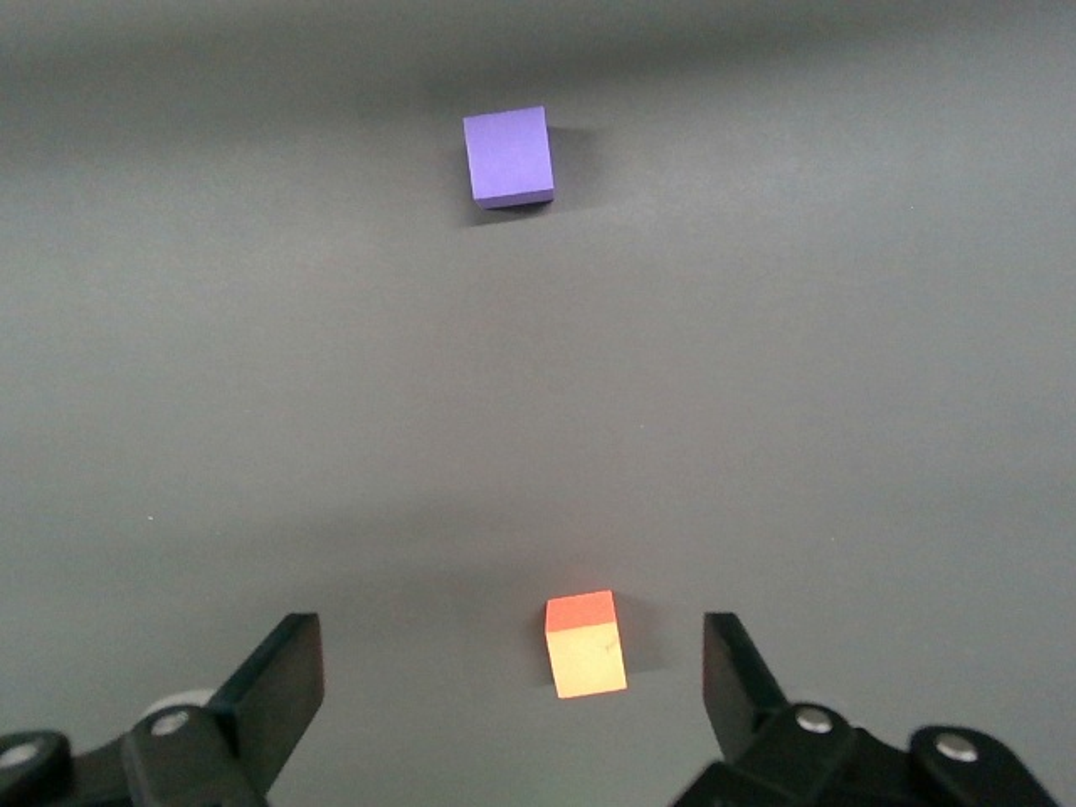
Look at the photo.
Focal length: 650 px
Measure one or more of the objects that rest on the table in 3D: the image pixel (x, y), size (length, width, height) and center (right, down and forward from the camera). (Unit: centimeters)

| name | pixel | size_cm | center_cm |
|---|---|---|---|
| orange cube | [582, 638] | [7.0, 6.0, 6.0] | [4.1, 20.7, 57.3] |

